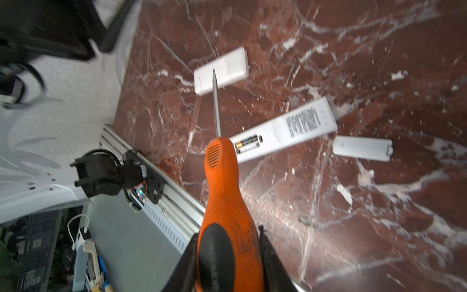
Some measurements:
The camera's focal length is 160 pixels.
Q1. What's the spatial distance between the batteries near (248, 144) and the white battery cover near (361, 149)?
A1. 6.4 inches

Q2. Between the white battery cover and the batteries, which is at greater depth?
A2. the batteries

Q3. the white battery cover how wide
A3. 1.1 inches

